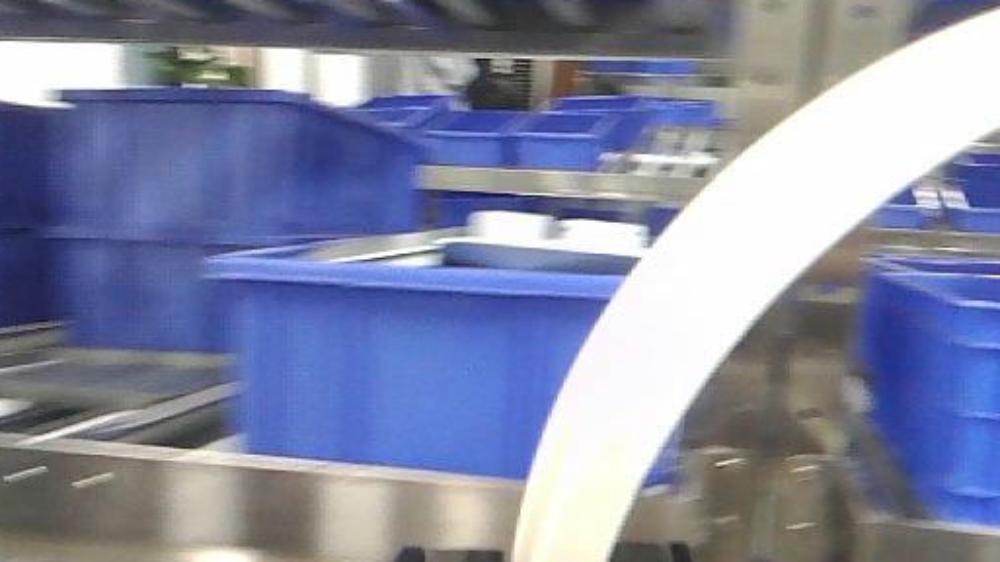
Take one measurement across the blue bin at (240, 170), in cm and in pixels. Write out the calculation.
Physical size ≈ 16.1 cm
Endpoints: (239, 240), (242, 89)
Size in the image = √((242 − 239)² + (240 − 89)²) = 151 px
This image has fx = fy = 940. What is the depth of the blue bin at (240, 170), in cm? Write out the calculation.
Distance = focal length × physical size / size in the image = 940 × 16.1 / 151 = 100.2 cm
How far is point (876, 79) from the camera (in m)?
0.100
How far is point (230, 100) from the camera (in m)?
1.013
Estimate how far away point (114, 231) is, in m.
1.065
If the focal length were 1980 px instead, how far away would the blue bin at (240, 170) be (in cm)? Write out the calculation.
Distance = focal length × physical size / size in the image = 1980 × 16.1 / 151 = 211.1 cm
